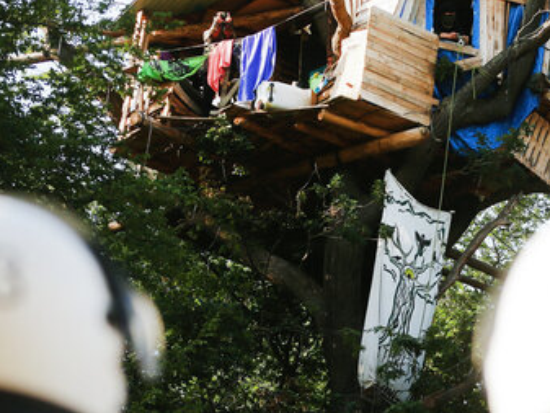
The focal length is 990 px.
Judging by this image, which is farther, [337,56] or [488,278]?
[488,278]

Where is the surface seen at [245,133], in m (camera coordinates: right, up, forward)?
(-0.45, 1.14, 15.54)

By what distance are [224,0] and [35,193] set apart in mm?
6507

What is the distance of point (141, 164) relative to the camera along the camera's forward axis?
15.4m

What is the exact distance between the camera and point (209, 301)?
47.0ft

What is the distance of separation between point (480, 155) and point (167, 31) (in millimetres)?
6197

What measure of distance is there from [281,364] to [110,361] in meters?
17.1

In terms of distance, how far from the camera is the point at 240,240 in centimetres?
1619

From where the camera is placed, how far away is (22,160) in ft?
40.6

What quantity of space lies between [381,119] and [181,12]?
5098mm

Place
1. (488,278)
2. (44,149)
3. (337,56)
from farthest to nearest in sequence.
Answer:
(488,278), (337,56), (44,149)

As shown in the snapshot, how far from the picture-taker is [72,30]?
1401cm

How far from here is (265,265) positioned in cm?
1663

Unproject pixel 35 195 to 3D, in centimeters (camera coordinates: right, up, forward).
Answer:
(-293, 14, 1244)

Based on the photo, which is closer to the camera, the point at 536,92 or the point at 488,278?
the point at 536,92

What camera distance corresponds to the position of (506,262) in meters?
18.0

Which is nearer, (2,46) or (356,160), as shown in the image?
(2,46)

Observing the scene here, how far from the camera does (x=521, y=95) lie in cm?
1542

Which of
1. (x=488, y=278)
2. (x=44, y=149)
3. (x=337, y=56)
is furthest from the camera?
(x=488, y=278)

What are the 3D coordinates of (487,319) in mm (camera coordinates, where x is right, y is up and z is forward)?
(309, -164, 1434)

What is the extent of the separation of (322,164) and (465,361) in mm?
3954

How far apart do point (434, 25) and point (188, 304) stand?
635 centimetres

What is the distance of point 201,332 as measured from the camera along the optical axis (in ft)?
44.2
